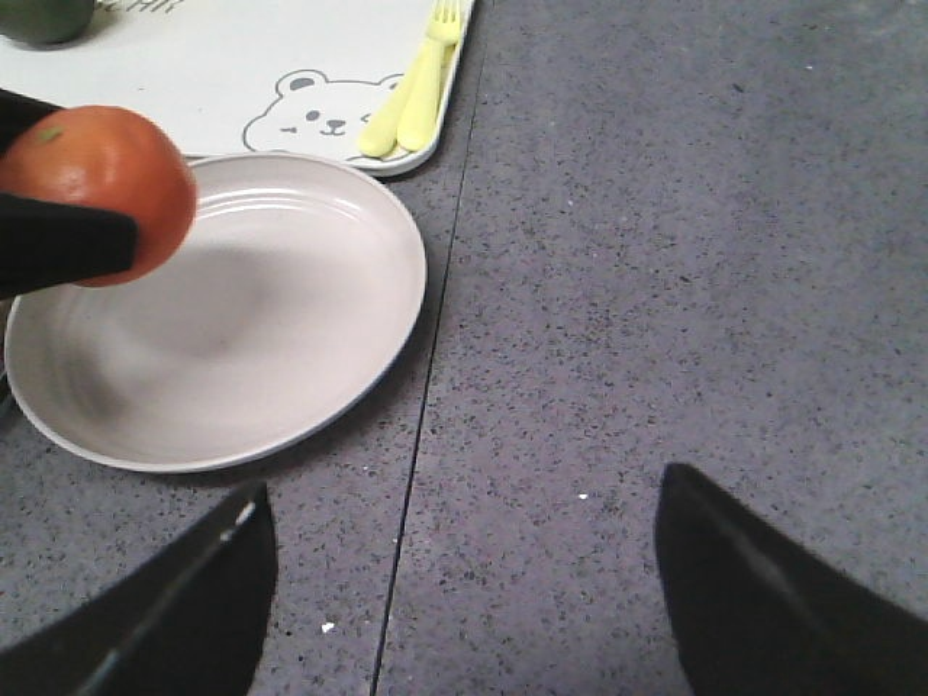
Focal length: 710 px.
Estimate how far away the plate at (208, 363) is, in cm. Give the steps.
Physical size ~ 19.3 cm
Edge pixels: (63, 445), (391, 193)
Size in the image = sqrt((391 - 63)**2 + (445 - 193)**2) = 414 px
Depth = focal length * physical size / size in the image = 710 * 19.3 / 414 = 33.1 cm
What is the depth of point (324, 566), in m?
0.28
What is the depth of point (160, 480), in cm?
31.4
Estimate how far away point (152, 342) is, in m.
0.36
